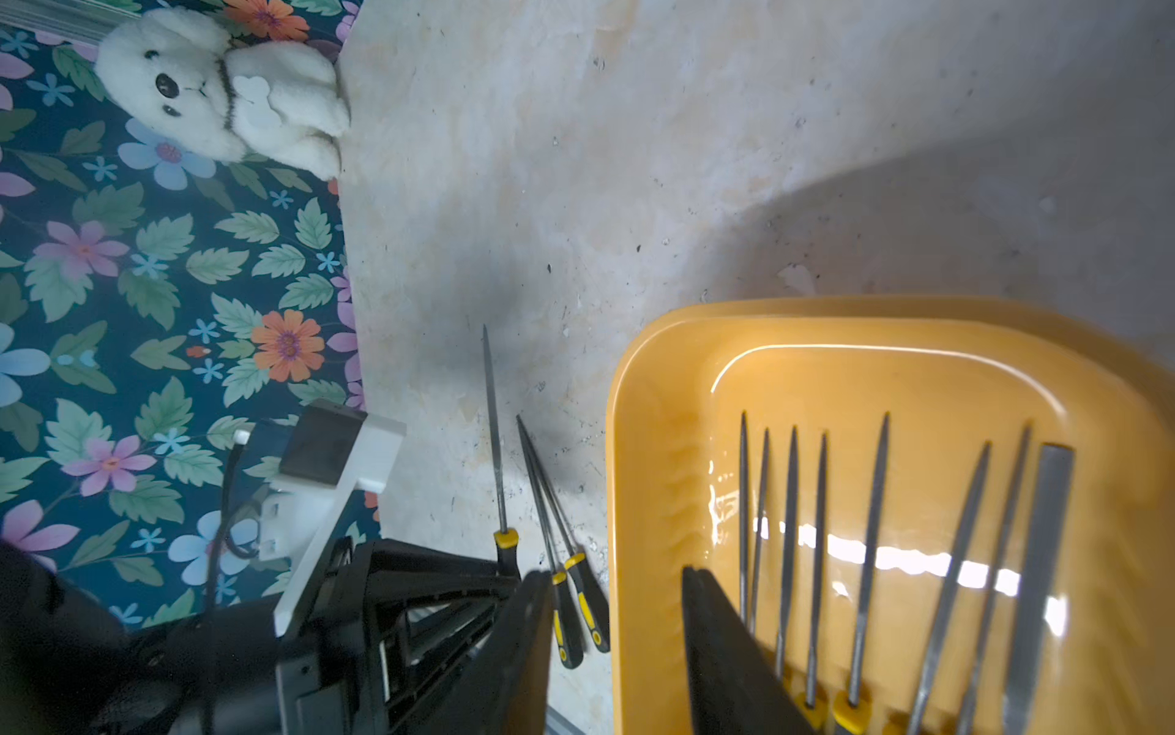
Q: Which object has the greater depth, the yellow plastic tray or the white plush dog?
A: The white plush dog is the farther one.
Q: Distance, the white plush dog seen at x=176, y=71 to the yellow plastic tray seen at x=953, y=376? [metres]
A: Straight line: 0.72 metres.
